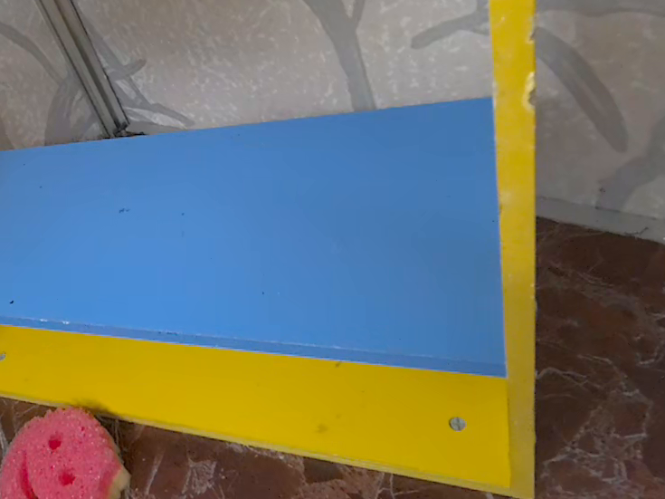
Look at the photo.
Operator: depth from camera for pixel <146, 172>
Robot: 51.2 cm.
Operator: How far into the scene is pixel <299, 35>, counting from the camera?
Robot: 62.5 cm.
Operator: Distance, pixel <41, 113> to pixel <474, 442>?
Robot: 62.5 cm.
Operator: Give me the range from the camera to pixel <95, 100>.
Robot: 82.1 cm.
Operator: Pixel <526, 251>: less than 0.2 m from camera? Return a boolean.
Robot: False
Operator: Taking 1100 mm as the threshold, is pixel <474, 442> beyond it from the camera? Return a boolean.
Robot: False
